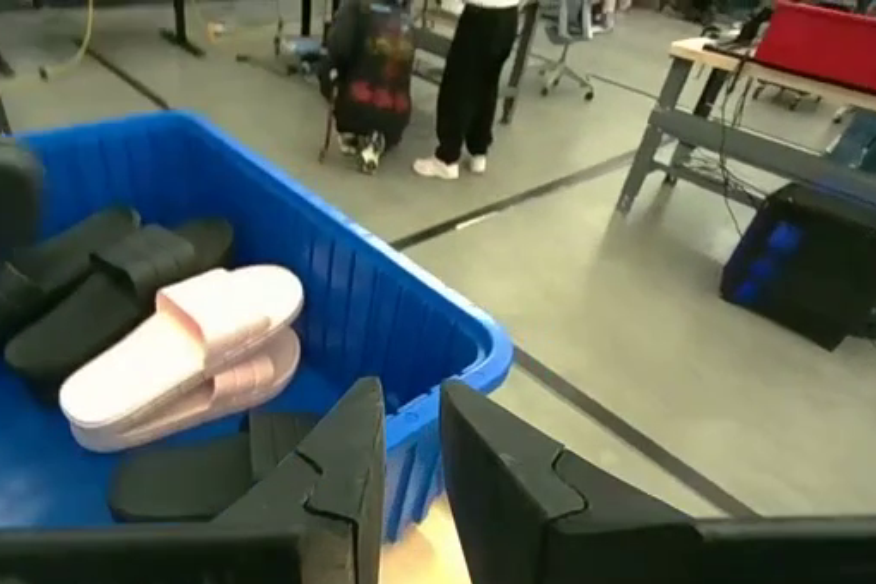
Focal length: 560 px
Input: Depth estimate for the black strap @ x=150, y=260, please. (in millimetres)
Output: 578 millimetres.
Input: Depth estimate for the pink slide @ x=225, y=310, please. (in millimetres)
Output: 543 millimetres.
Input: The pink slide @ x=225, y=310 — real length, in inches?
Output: 9.8 inches.
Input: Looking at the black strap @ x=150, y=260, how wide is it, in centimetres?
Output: 8.0 centimetres.
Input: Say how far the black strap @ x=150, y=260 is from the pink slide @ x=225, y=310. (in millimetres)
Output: 107 millimetres.
